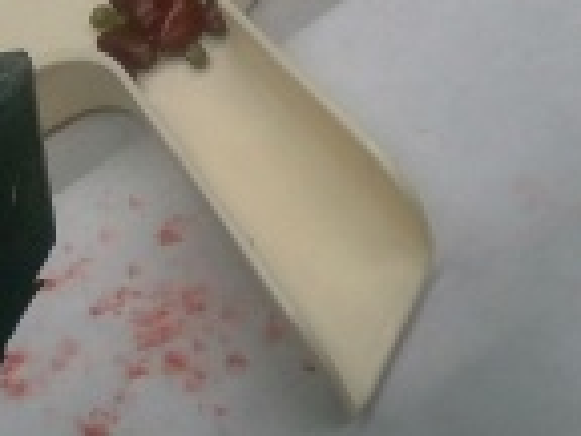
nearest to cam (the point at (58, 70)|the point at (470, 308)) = point at (470, 308)
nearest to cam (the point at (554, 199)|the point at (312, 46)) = point at (554, 199)
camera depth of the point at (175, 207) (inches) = 7
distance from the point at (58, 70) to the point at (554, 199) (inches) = 4
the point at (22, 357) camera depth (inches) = 6
